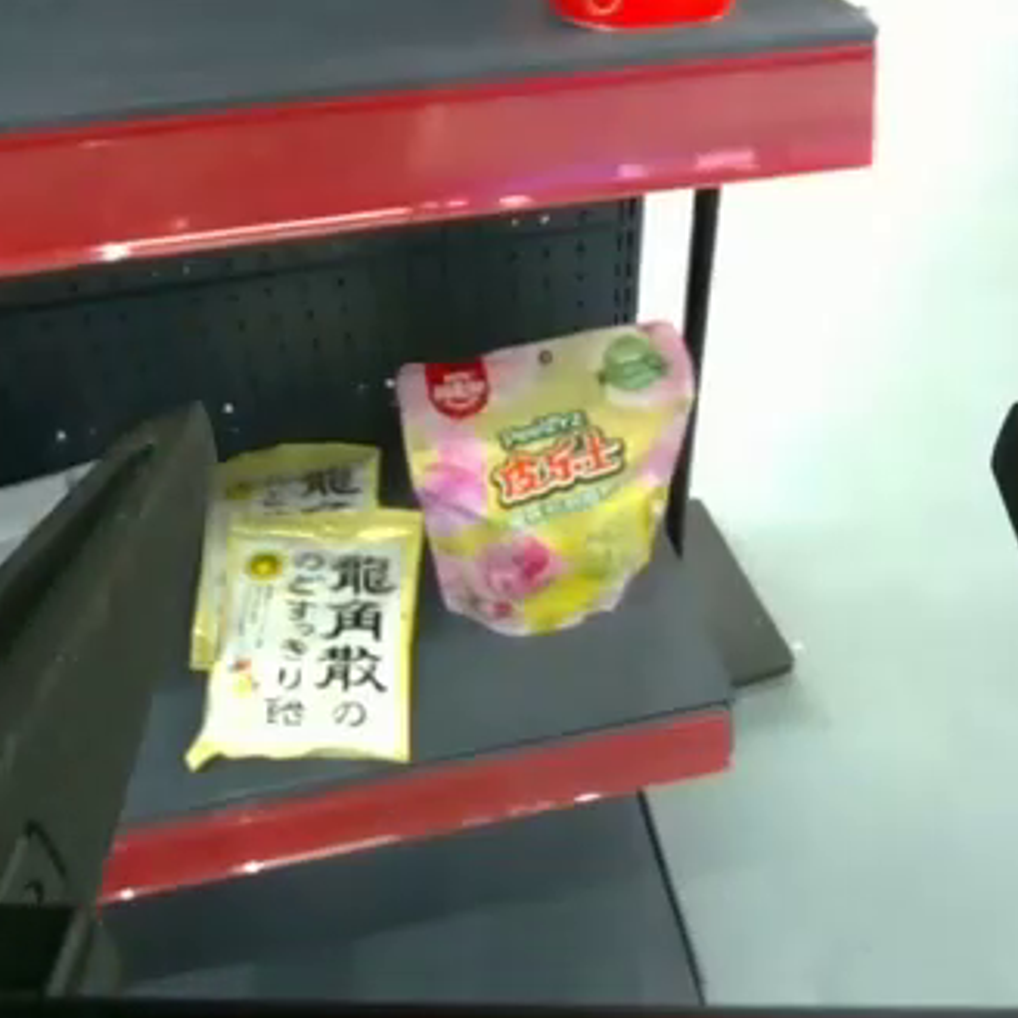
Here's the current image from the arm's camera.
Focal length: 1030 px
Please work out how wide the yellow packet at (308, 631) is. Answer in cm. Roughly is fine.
Approximately 12 centimetres
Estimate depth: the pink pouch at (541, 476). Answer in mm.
Approximately 602 millimetres
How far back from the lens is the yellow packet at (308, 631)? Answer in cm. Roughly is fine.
Approximately 65 centimetres
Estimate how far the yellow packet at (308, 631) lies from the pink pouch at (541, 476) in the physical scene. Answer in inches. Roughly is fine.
Approximately 7 inches
